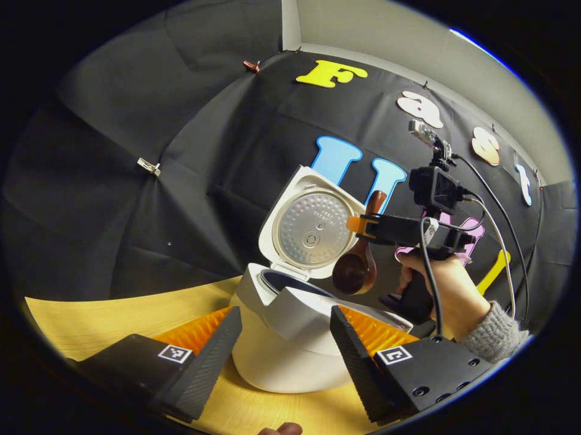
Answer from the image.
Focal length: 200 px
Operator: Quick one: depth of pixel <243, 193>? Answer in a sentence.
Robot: Pixel <243, 193> sits 66.4 cm from the camera.
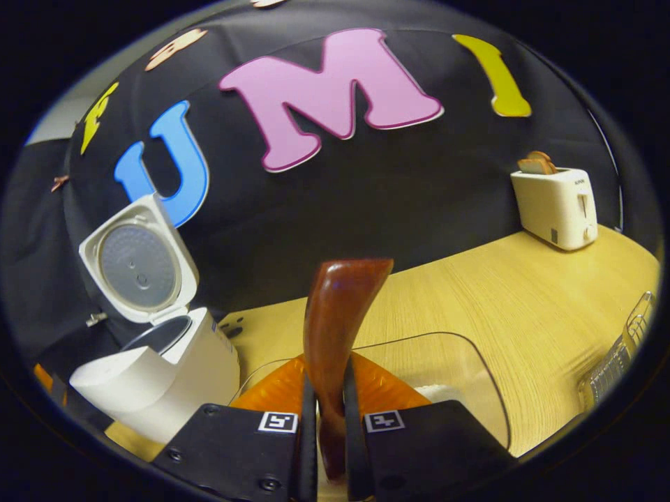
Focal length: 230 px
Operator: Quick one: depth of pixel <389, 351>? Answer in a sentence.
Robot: Pixel <389, 351> sits 30.2 cm from the camera.
